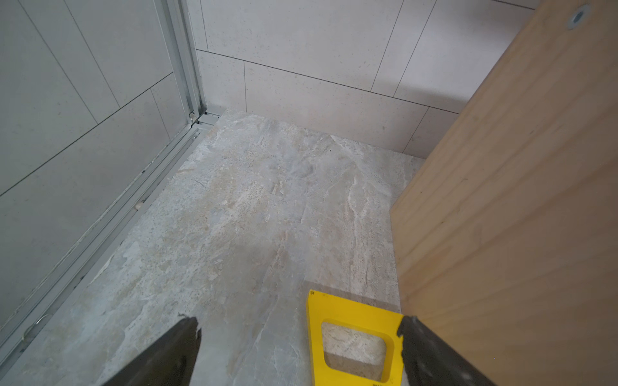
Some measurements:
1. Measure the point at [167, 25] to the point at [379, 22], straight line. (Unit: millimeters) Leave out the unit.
293
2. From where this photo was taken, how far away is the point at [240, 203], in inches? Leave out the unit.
10.8
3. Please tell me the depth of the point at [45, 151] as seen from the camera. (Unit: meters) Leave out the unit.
0.210
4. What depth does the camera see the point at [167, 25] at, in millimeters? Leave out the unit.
306
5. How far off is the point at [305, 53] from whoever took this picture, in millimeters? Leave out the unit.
328
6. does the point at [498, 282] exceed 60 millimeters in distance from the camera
yes
